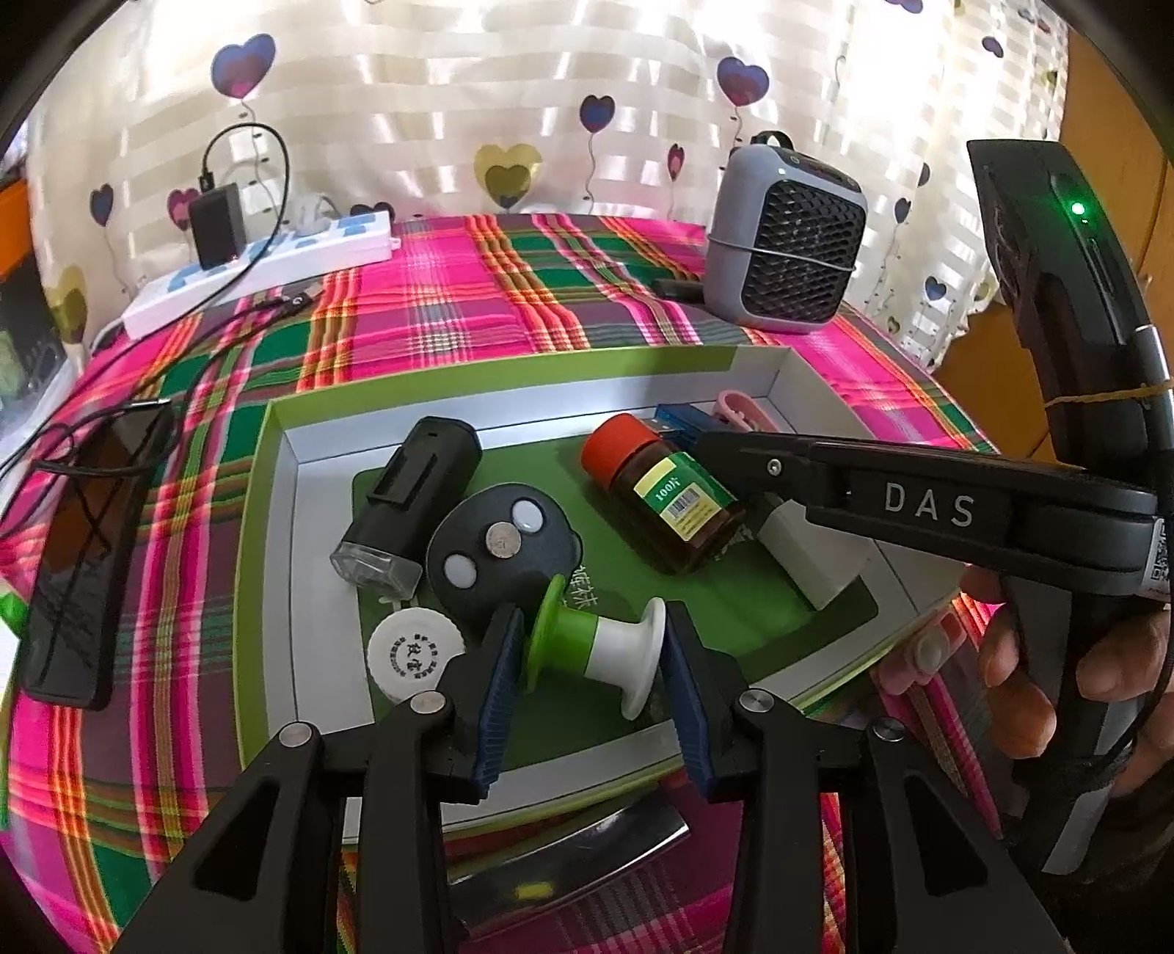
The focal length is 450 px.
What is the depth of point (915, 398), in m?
0.283
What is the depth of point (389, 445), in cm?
16.8
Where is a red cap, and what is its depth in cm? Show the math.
Location: (621, 435)
Endpoints: (588, 472), (641, 421)
Size in the image = √((641 − 588)² + (472 − 421)²) = 74 px
Physical size ≈ 2.6 cm
Distance from the camera = focal length × physical size / size in the image = 450 × 2.6 / 74 = 15.8 cm
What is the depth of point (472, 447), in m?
0.157
